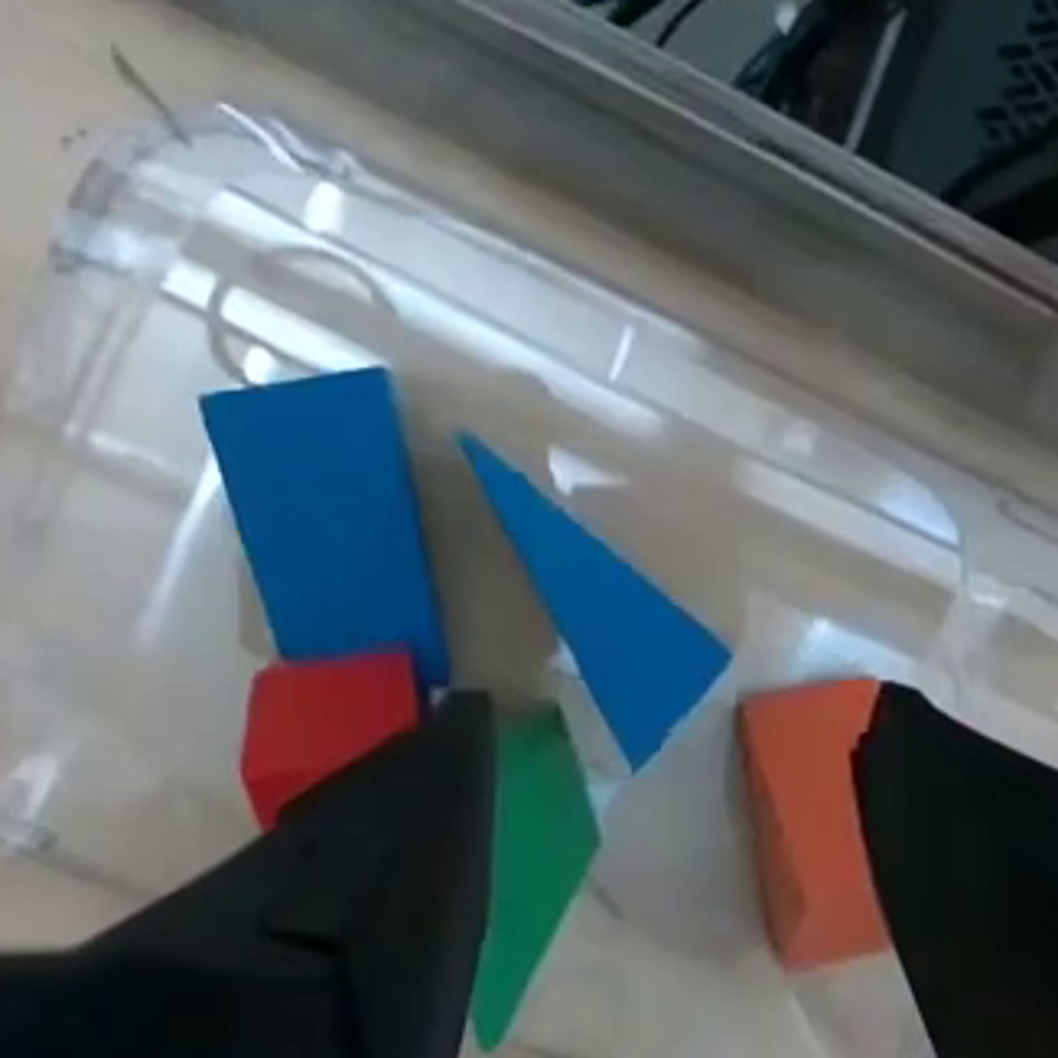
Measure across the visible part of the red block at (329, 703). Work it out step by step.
True size ≈ 3.4 cm
Edge pixels: (238, 769), (402, 651)
Size in pixels = √((402 - 238)² + (769 - 651)²) = 202 px
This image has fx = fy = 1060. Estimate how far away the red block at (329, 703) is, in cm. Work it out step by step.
Depth = focal length × true size / size in pixels = 1060 × 3.4 / 202 = 17.8 cm
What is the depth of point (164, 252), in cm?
19.5
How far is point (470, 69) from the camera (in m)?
0.18
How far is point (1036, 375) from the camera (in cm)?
20.2
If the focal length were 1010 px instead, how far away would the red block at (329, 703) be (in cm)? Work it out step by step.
Depth = focal length × true size / size in pixels = 1010 × 3.4 / 202 = 17.0 cm
